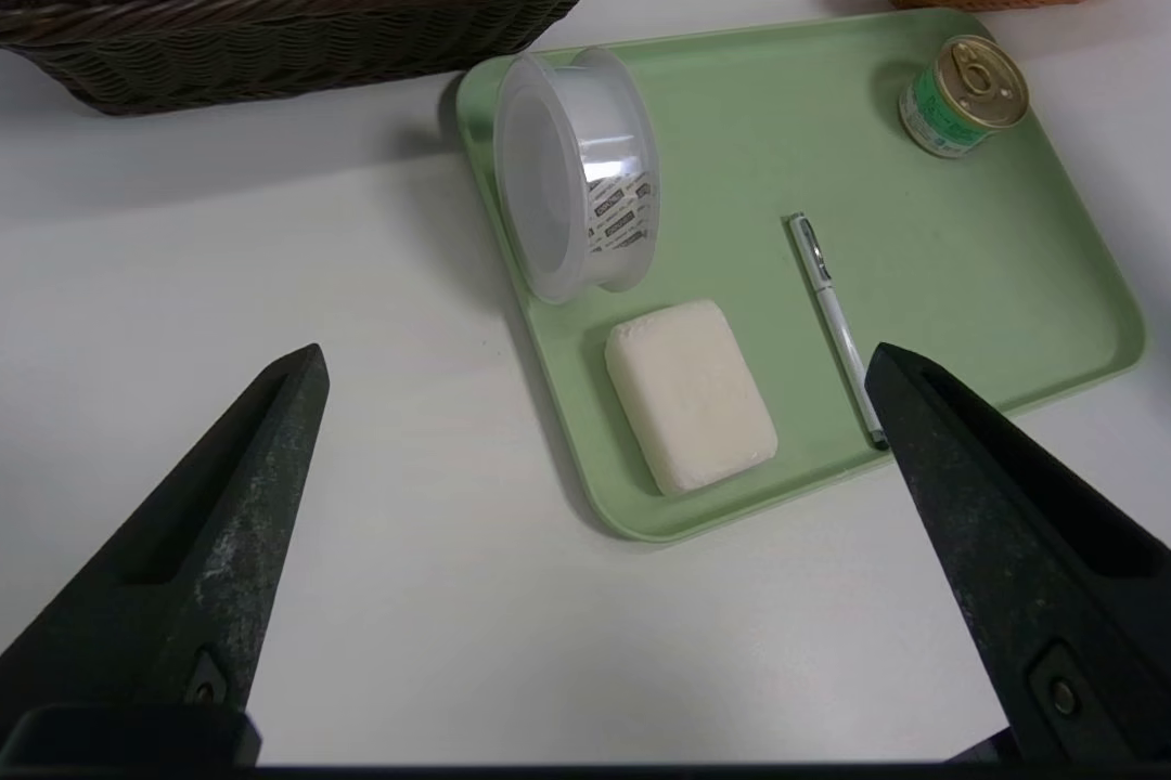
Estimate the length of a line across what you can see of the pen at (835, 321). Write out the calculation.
Actual span ≈ 13.8 cm
Edge pixels: (796, 214), (882, 449)
Span in the image = sqrt((882 - 796)^2 + (449 - 214)^2) = 250 px
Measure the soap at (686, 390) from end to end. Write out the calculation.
Actual span ≈ 8.3 cm
Edge pixels: (653, 313), (725, 478)
Span in the image = sqrt((725 - 653)^2 + (478 - 313)^2) = 180 px
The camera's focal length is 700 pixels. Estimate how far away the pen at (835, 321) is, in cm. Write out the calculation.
Distance = focal length * actual span / span in the image = 700 * 13.8 / 250 = 38.6 cm
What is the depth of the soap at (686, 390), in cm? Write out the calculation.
Distance = focal length * actual span / span in the image = 700 * 8.3 / 180 = 32.3 cm
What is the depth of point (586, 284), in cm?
30.2
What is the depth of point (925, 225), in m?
0.42
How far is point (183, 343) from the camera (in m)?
0.31
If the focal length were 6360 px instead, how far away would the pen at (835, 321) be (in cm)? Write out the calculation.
Distance = focal length * actual span / span in the image = 6360 * 13.8 / 250 = 351.1 cm
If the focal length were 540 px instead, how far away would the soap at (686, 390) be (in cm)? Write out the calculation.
Distance = focal length * actual span / span in the image = 540 * 8.3 / 180 = 24.9 cm
